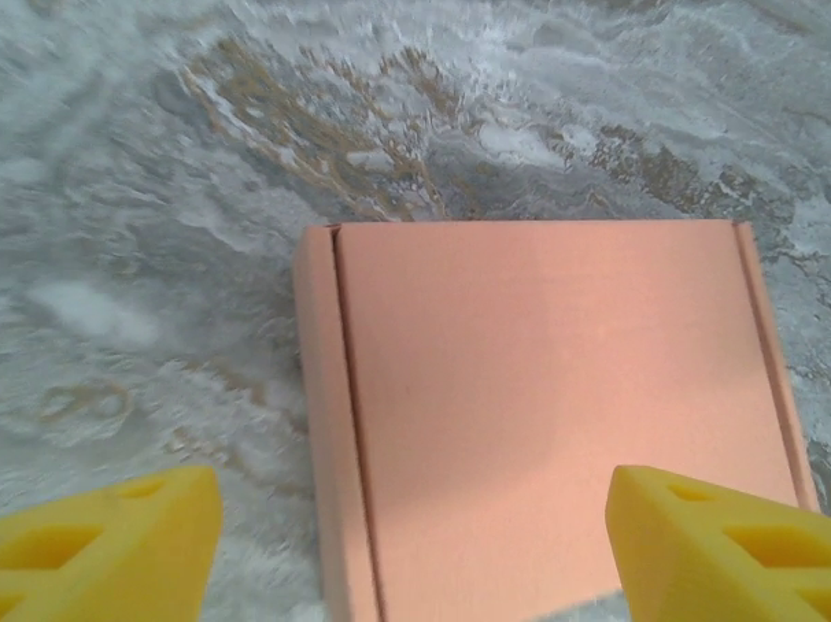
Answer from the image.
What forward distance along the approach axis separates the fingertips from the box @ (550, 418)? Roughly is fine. Around 0.05 meters to go.
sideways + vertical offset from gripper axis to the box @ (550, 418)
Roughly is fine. Go 0.04 meters right and 0.02 meters down.
